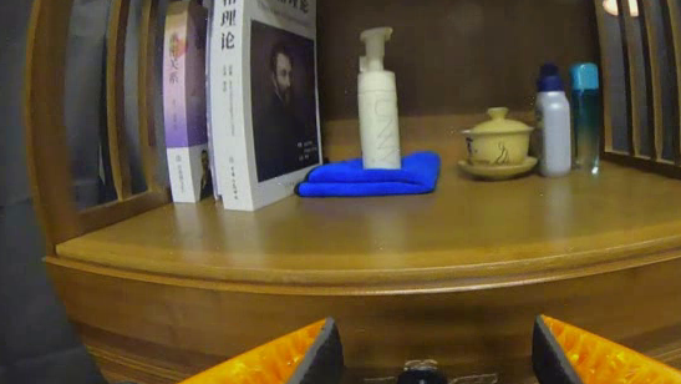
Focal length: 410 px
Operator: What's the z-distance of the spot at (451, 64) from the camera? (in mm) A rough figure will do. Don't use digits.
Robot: Six hundred eight millimetres.
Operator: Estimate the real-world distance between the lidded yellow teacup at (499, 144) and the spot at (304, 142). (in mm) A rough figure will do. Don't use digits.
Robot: Two hundred fifty millimetres.
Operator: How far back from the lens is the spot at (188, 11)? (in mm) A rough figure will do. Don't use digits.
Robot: Four hundred forty-one millimetres.
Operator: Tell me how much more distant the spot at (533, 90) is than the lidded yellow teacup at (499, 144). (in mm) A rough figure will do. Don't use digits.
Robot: One hundred thirty-two millimetres.
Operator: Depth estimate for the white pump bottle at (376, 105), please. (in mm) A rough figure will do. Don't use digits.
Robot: Five hundred thirty-one millimetres.
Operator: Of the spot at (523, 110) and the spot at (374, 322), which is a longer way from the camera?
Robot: The spot at (523, 110).
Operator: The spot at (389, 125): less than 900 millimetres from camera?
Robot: Yes.
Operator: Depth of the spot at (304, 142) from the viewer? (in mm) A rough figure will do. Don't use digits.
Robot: Five hundred thirty-two millimetres.
